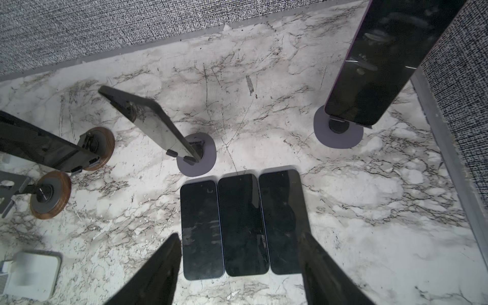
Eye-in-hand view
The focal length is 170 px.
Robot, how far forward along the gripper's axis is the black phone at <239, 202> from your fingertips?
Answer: Still 16.0 centimeters.
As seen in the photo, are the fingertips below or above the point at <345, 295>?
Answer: The fingertips appear above the point at <345, 295> in the photo.
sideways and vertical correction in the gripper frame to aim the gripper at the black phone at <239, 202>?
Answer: To line the gripper up with the black phone at <239, 202> in its own frame, it should move 0.8 centimeters right and 12.6 centimeters down.
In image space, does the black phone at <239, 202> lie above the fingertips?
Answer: Yes.
